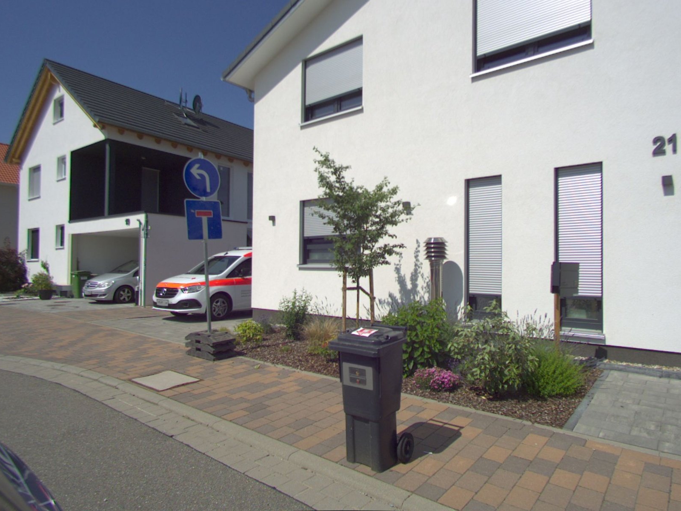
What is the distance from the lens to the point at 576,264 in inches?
227

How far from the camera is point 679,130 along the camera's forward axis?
5.00m

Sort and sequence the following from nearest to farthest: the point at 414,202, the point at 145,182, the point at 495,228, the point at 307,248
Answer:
the point at 495,228 < the point at 414,202 < the point at 307,248 < the point at 145,182

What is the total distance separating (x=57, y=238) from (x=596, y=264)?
20.3 metres

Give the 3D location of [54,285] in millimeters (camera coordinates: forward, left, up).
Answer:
(18285, 12117, -1247)

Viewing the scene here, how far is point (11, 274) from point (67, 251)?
484cm

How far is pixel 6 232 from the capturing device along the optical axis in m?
25.2

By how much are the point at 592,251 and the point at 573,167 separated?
115 centimetres

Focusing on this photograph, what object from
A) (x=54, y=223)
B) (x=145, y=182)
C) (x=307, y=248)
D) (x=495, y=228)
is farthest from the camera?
(x=145, y=182)

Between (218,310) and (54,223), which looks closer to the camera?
(218,310)

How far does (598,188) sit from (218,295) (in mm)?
8121

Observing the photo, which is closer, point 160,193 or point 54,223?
point 54,223

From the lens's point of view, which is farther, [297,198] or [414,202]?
[297,198]

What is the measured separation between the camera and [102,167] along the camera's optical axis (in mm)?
18741

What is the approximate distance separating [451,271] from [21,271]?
21.8 meters

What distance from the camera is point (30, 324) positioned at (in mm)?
9846

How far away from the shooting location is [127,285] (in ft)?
48.3

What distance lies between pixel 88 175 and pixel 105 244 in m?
2.91

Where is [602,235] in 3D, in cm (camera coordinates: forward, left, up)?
(559, -349, 26)

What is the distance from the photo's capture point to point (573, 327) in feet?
18.6

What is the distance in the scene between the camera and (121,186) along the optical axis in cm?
1946

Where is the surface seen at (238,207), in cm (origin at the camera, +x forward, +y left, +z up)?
(2051, 490, 223)

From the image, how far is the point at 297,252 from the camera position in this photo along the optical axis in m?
9.17
